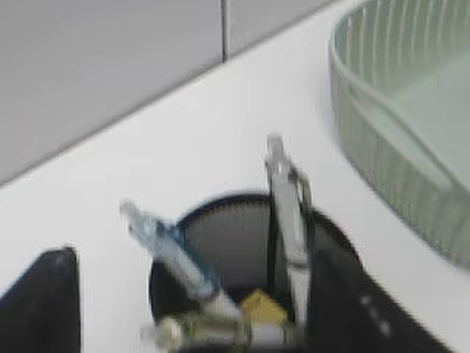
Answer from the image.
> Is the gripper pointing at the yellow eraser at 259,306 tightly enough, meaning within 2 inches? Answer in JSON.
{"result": false}
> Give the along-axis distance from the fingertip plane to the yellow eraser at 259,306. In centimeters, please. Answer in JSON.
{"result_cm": 17.8}
